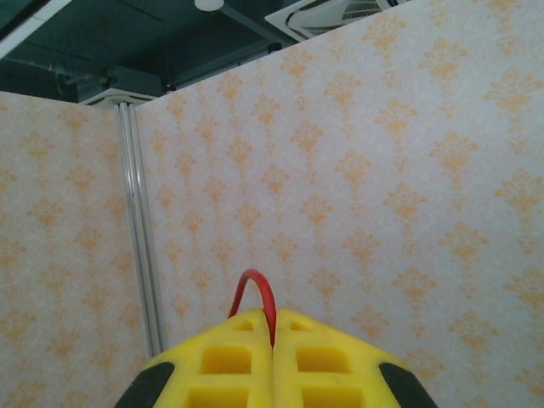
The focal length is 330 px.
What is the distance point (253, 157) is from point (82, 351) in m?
0.504

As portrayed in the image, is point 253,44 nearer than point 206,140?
No

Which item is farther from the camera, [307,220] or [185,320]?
[185,320]

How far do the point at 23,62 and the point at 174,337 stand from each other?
3.857m

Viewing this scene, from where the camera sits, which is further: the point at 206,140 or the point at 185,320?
the point at 185,320

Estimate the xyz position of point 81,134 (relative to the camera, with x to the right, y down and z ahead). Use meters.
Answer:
(-0.403, -0.138, 0.683)

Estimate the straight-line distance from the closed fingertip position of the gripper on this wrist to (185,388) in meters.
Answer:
0.040

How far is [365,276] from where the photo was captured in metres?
0.525

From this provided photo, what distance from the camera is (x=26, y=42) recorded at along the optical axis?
10.881ft

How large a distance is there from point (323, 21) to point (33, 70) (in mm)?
2971

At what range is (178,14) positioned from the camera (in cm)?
360.9

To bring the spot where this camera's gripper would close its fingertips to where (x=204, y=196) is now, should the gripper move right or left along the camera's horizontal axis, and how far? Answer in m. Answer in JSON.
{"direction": "left", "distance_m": 0.146}

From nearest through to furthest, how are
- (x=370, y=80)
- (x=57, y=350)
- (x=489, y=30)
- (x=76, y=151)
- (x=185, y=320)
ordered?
1. (x=489, y=30)
2. (x=370, y=80)
3. (x=57, y=350)
4. (x=76, y=151)
5. (x=185, y=320)

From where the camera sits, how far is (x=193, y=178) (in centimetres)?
69.4

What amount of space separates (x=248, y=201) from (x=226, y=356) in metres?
0.560

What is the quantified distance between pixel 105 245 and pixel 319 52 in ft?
1.874

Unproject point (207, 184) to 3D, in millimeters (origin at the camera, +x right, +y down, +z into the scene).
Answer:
(-137, -35, 676)

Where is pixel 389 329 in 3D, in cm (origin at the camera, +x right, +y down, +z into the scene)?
(17.7, 19.9, 51.3)

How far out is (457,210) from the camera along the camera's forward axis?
452 millimetres

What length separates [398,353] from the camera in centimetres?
50.9

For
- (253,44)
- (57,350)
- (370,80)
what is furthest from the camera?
(253,44)

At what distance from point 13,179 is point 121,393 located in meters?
0.482

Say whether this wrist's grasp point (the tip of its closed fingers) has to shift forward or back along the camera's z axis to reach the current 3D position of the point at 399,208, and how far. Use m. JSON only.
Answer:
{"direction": "forward", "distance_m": 0.398}

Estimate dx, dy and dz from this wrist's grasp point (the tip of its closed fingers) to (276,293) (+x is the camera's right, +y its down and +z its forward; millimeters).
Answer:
(2, 135, 520)

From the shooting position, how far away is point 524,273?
0.419m

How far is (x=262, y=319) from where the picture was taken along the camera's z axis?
0.083 metres

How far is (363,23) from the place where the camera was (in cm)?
49.0
